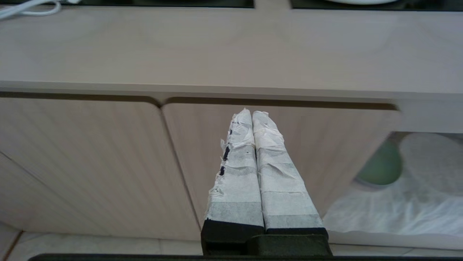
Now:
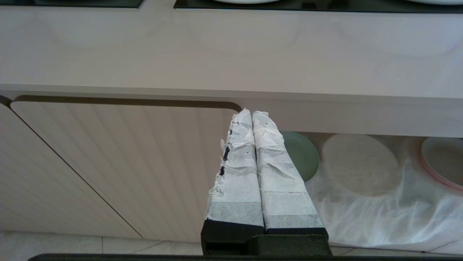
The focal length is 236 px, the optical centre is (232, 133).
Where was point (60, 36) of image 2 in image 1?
[197, 37]
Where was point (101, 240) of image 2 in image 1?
[159, 242]
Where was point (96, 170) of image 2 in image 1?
[210, 172]
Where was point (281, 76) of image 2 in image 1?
[452, 78]
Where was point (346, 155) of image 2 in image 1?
[424, 155]
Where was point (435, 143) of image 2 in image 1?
out of view
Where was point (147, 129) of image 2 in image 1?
[297, 132]
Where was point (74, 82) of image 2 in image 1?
[246, 84]
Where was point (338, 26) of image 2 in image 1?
out of view
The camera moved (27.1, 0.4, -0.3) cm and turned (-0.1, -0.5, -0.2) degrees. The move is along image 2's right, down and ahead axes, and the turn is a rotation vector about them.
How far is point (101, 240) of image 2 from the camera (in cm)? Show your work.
Same point in image 1: (159, 242)
Lens distortion: small
With the camera's turn undone = (159, 242) rotated by (0.1, 0.5, 0.2) degrees = (161, 241)
Disparity in x = 161 − 101 = 60 px
Pixels from centre = 161 − 232 = -71 px
Depth = (focal length × move right − pixels from centre × move ahead) ÷ disparity = (236 × 27.1 − (-71) × (-0.3)) ÷ 60 = (6395.6 − 21.3) ÷ 60 = 6374.3 ÷ 60 = 106.2 cm
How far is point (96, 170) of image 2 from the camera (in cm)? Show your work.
Same point in image 1: (210, 172)
Lens distortion: small
With the camera's turn undone = (210, 172) rotated by (0.1, 0.5, 0.2) degrees = (212, 171)
Disparity in x = 212 − 96 = 116 px
Pixels from centre = 212 − 232 = -20 px
Depth = (focal length × move right − pixels from centre × move ahead) ÷ disparity = (236 × 27.1 − (-20) × (-0.3)) ÷ 116 = (6395.6 − 6) ÷ 116 = 6389.6 ÷ 116 = 55.1 cm
